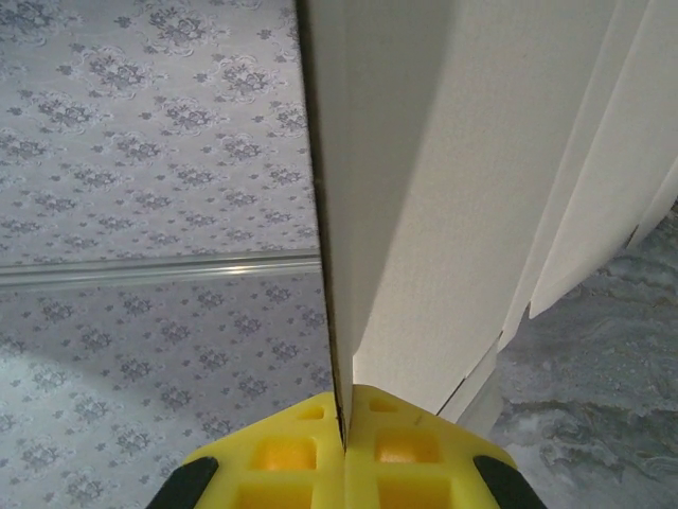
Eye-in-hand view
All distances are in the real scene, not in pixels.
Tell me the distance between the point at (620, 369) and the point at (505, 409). Looks like 18.4 centimetres.
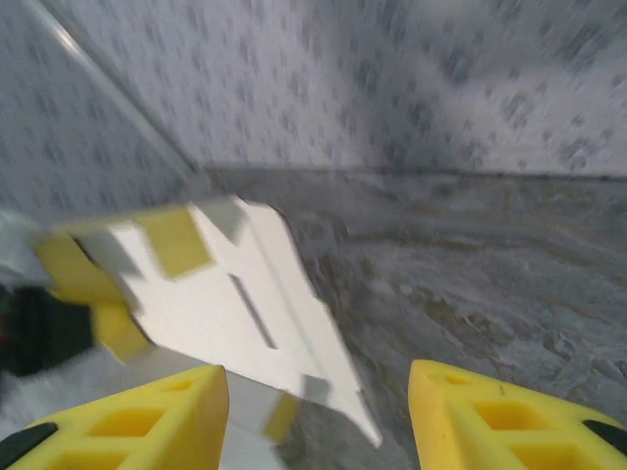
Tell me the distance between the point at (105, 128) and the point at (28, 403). Looks like 52.6 centimetres.
